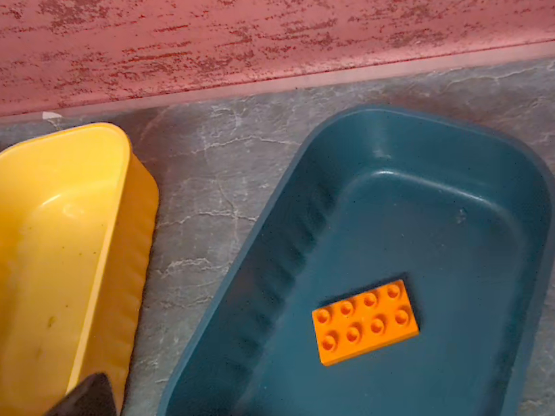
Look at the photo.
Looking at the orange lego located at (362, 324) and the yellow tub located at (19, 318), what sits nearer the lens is the orange lego.
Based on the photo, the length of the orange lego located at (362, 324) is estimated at 6cm.
